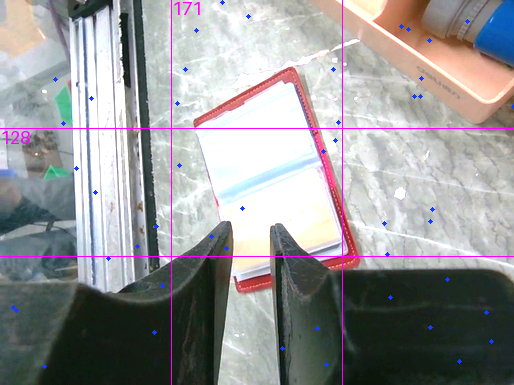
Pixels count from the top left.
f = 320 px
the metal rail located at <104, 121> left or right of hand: left
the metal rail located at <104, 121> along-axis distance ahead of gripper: 20.3cm
